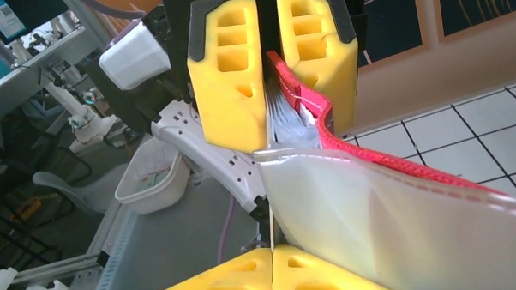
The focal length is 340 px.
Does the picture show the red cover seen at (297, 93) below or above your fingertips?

The red cover seen at (297, 93) appears above the fingertips in the picture.

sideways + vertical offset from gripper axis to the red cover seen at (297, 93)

Shift 0.7 centimetres right and 4.2 centimetres up.

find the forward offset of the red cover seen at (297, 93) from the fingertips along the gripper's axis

Close to 2.3 centimetres.

